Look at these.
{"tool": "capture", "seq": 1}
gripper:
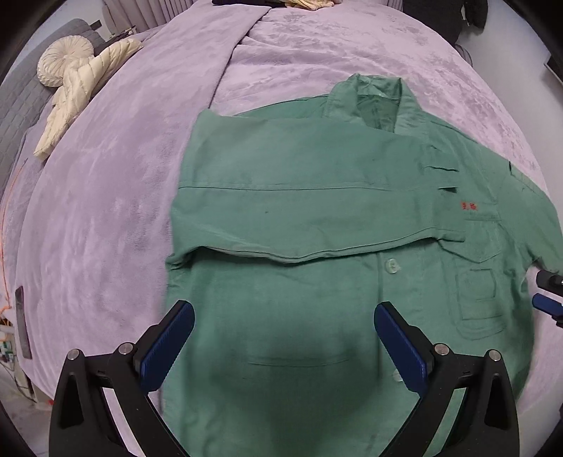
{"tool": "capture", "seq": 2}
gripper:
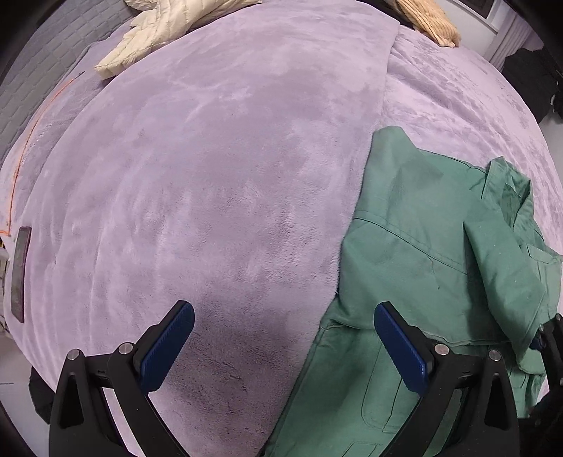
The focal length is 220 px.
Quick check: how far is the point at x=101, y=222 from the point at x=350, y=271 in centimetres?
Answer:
about 24.9 cm
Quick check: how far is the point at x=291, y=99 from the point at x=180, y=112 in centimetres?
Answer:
about 13.1 cm
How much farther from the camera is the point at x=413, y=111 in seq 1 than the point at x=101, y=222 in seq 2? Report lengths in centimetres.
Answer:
8.7 cm
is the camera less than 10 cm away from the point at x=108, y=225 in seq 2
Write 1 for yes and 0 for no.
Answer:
0
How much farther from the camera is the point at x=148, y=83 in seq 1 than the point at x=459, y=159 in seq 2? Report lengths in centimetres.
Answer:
7.7 cm
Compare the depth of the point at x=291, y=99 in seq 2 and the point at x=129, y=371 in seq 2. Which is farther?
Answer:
the point at x=291, y=99 in seq 2
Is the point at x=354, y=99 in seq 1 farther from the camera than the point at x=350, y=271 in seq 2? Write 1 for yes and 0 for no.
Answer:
1
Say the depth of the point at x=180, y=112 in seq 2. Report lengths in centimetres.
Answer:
about 20.7 cm
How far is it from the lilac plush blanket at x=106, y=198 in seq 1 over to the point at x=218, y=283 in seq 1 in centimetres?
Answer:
about 21.7 cm
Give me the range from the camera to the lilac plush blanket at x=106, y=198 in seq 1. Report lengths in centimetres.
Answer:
about 23.1 cm
